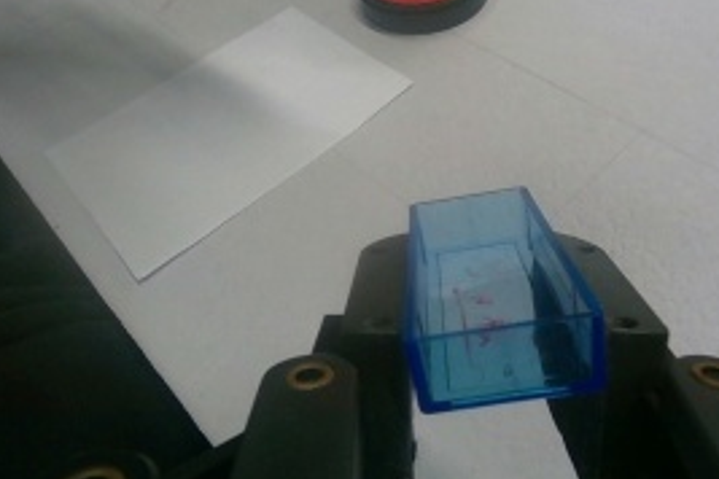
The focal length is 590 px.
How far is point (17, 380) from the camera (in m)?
0.187
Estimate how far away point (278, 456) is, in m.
0.058
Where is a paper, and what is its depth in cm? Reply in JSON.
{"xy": [192, 149], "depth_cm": 26.6}
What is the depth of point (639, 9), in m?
0.286
